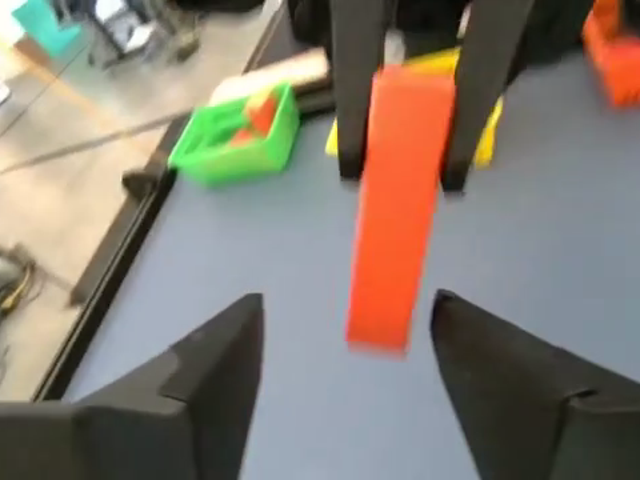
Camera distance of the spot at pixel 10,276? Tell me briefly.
Along the camera's viewing axis, the spot at pixel 10,276 is 251.1 centimeters out.
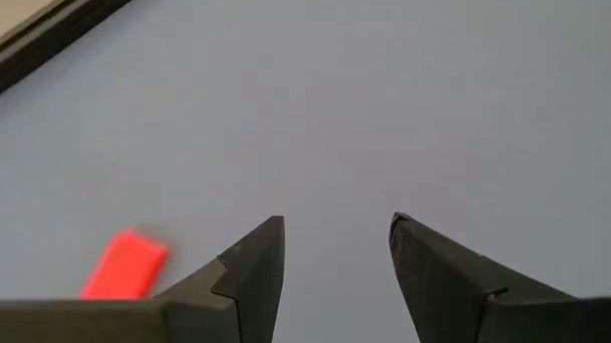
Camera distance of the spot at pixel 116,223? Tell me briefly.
Along the camera's viewing axis, the spot at pixel 116,223 is 20.3 centimeters out.
